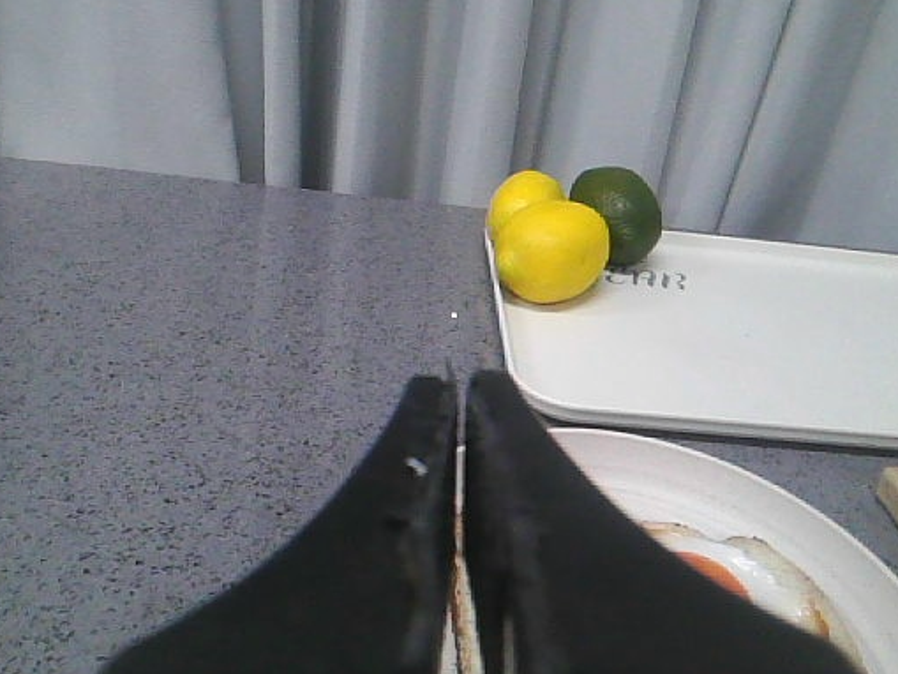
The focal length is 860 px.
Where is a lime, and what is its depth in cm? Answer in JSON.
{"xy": [623, 198], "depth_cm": 60.1}
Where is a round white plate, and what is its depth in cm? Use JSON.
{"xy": [658, 480], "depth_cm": 37.3}
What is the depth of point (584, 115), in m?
0.714
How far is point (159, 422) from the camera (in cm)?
39.8
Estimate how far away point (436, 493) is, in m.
0.089
